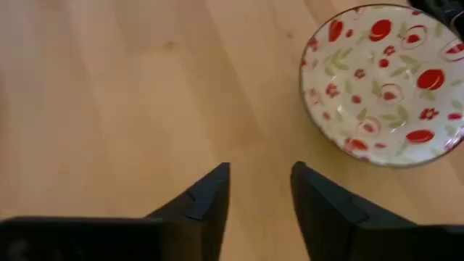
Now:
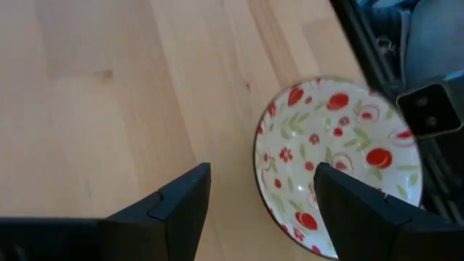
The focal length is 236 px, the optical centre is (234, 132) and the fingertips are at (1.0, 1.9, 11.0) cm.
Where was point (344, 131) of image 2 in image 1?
[390, 61]
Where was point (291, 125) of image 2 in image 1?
[335, 62]
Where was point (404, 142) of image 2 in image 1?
[458, 55]
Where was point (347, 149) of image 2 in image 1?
[395, 79]
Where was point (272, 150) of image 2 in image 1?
[318, 86]
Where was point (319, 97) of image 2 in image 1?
[360, 28]
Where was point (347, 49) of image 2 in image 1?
out of view
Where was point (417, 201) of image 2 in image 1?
out of view
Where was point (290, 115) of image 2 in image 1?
[332, 52]
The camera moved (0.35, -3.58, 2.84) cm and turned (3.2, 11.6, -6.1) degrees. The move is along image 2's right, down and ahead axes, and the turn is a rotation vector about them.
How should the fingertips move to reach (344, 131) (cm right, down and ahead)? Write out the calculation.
Match in image 1: (390, 61)
Lens distortion: small
Corrected for the turn = (390, 61) rotated by (-3.2, -11.6, 6.1) degrees = (332, 94)
Disparity in y = 94 - 131 = -37 px
Pixels from centre = 94 - 132 = -38 px
Depth = (focal length * move down - pixels from centre * move ahead) / disparity = (236 * (-3.58) - (-38) * 2.84) / (-37) = (-844.88 - (-107.92)) / (-37) = -736.96 / (-37) = 19.9 cm
Right of the camera = (x - centre x) * depth / focal length = (344 - 234) * 19.9 / 236 = 9.3 cm
Down from the camera = (y - centre y) * depth / focal length = (131 - 132) * 19.9 / 236 = -0.1 cm
Offset = (right, down, depth) - fingertips = (9.3, -0.1, 19.9) - (1.0, 1.9, 11.0) = (8.3, -2.0, 8.9) cm
Is that point where the fingertips would close? no
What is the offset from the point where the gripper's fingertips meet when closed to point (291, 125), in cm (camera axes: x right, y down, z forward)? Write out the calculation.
Match in image 1: (335, 62)
Lens distortion: small
Corrected for the turn = (335, 62) rotated by (-3.2, -11.6, 6.1) degrees = (287, 88)
Disparity in y = 88 - 125 = -37 px
Pixels from centre = 88 - 132 = -44 px
Depth = (focal length * move down - pixels from centre * move ahead) / disparity = (236 * (-3.58) - (-44) * 2.84) / (-37) = (-844.88 - (-124.96)) / (-37) = -719.92 / (-37) = 19.5 cm
Right of the camera = (x - centre x) * depth / focal length = (291 - 234) * 19.5 / 236 = 4.7 cm
Down from the camera = (y - centre y) * depth / focal length = (125 - 132) * 19.5 / 236 = -0.6 cm
Offset = (right, down, depth) - fingertips = (4.7, -0.6, 19.5) - (1.0, 1.9, 11.0) = (3.7, -2.5, 8.5) cm
Is that point where the fingertips would close? no
